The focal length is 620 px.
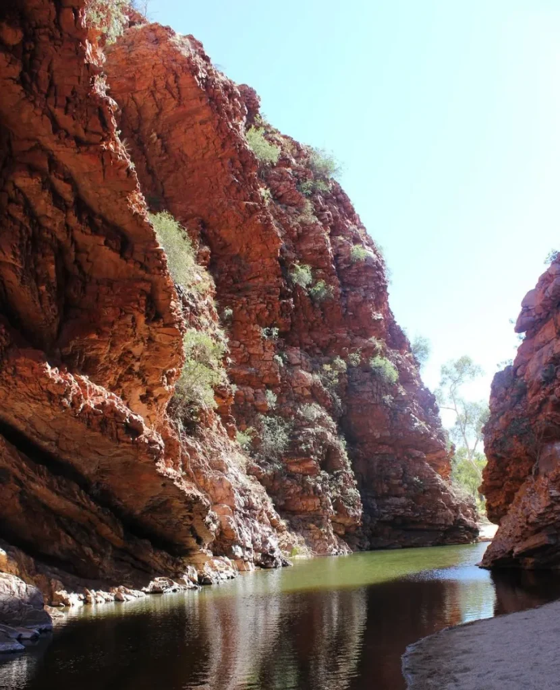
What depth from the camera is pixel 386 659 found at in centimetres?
1000

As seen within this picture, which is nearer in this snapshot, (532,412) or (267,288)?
(532,412)

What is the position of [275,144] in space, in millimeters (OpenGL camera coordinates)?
(-396, 18142, -56031)

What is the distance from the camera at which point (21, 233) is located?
1720 centimetres

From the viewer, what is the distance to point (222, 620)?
46.4ft

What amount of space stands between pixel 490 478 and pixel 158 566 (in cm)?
1526

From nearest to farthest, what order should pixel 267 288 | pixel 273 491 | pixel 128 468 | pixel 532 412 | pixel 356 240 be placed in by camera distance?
pixel 128 468
pixel 532 412
pixel 273 491
pixel 267 288
pixel 356 240

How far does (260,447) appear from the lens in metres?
39.9

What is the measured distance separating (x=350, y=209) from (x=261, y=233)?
1707 centimetres

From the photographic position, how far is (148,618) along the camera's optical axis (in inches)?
575

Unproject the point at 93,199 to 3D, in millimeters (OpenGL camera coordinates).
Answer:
(-5563, 4355, -18484)

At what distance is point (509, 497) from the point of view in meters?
27.5

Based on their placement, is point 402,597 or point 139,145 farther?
point 139,145

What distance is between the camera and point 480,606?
48.8 feet

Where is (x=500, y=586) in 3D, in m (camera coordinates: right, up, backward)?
(6.67, -7.30, -18.72)

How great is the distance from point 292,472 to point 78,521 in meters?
22.6

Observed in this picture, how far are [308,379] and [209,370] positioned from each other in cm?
1290

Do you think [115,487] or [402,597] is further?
[115,487]

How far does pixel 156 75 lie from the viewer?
42625 millimetres

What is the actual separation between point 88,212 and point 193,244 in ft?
81.1

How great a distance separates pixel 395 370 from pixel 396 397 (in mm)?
2209

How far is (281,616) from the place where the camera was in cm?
1434

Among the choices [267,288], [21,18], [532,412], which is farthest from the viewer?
[267,288]
